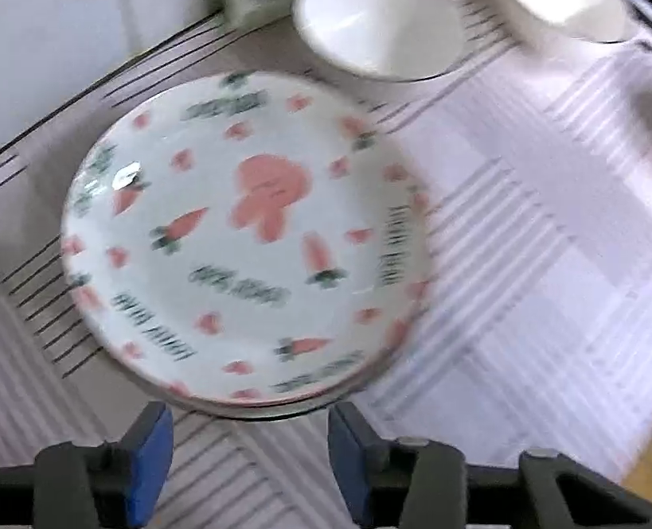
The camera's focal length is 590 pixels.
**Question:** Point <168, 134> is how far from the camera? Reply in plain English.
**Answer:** It's 35.6 centimeters away.

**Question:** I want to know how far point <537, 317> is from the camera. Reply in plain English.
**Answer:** Estimated at 38.1 centimeters.

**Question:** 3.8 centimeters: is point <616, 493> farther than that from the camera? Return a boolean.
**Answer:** True

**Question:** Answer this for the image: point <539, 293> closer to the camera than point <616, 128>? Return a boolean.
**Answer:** True

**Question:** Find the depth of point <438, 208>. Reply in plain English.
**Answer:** It's roughly 40.3 centimeters from the lens.

